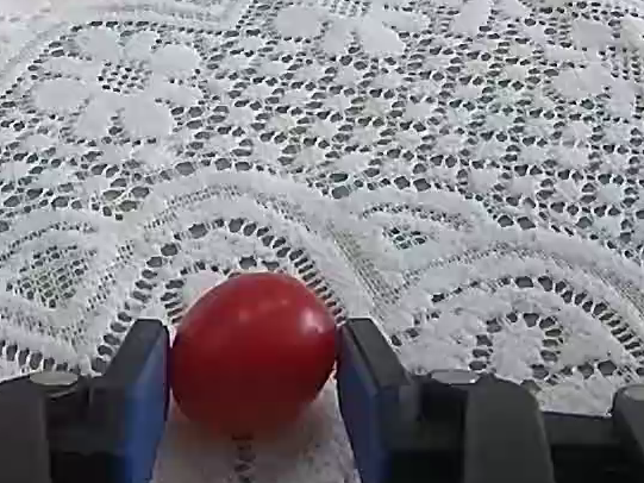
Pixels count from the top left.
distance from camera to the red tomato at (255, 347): 14.6 cm.
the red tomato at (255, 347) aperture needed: 3.2 cm.
